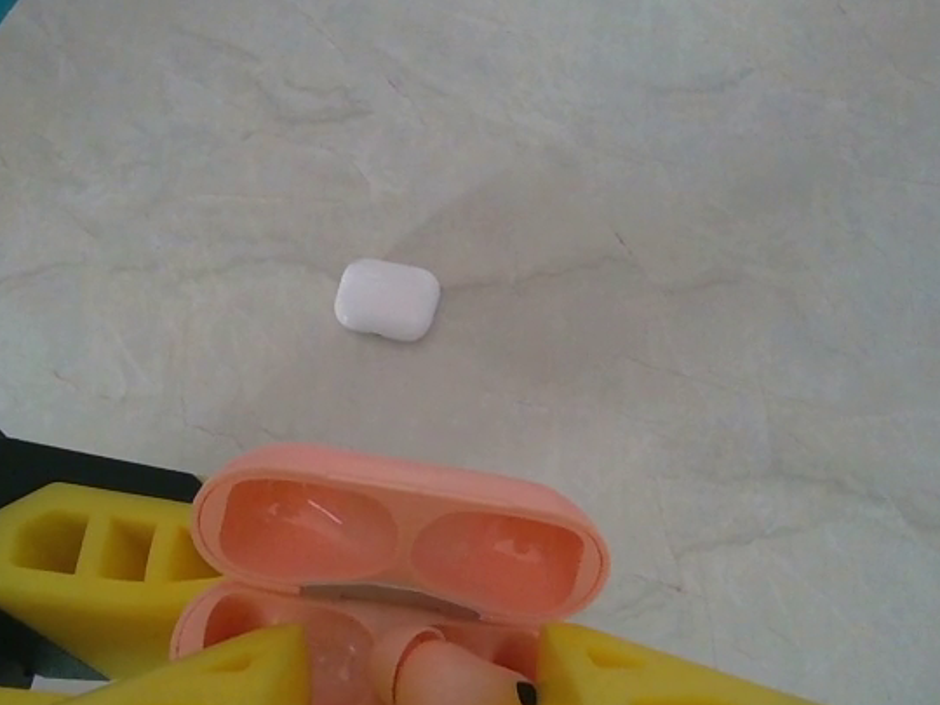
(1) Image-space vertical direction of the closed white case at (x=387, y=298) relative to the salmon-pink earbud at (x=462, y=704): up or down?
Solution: Up.
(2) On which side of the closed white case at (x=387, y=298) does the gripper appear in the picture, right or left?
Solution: Right.
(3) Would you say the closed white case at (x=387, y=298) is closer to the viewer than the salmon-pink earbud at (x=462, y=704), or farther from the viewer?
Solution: Farther.
